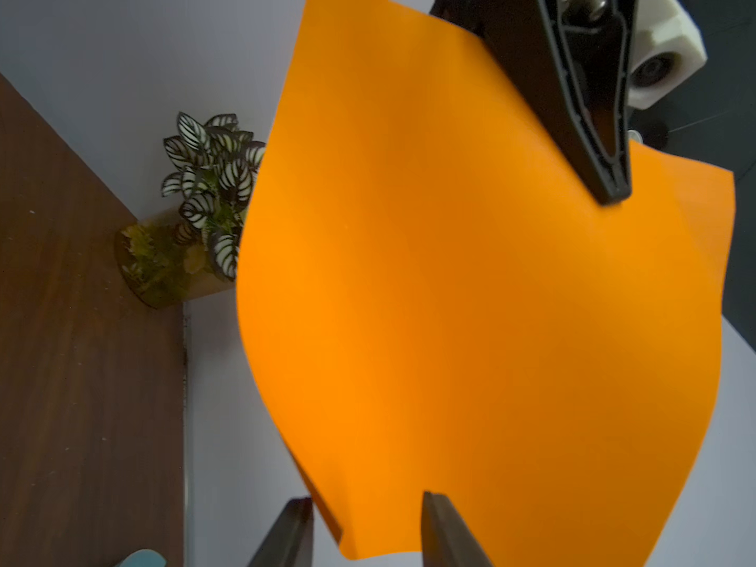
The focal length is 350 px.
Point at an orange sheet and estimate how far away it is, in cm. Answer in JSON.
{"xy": [479, 324], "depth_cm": 12.2}
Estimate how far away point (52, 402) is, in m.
0.428
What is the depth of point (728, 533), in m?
0.470
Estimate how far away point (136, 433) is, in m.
0.550
